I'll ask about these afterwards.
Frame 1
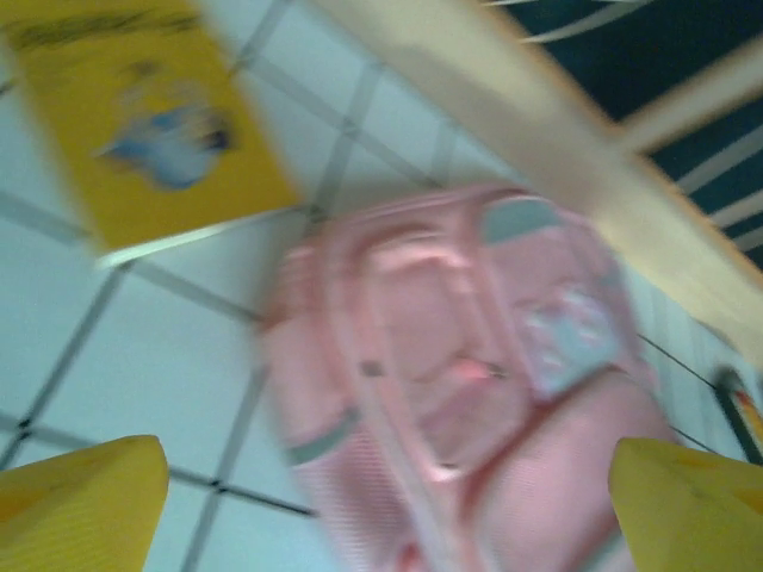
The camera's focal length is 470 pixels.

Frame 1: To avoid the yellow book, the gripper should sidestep right.
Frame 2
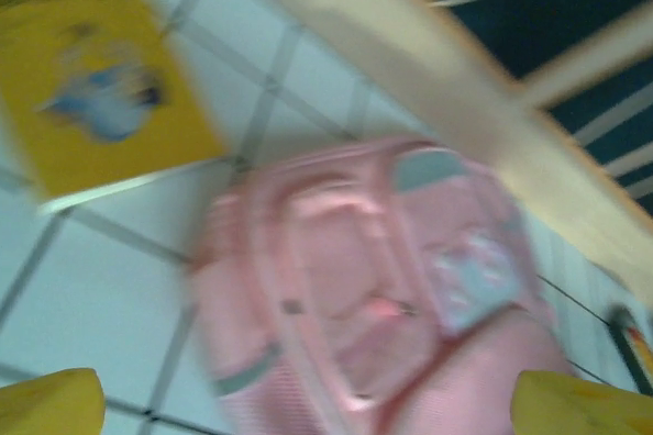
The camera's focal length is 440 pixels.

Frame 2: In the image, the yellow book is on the left.
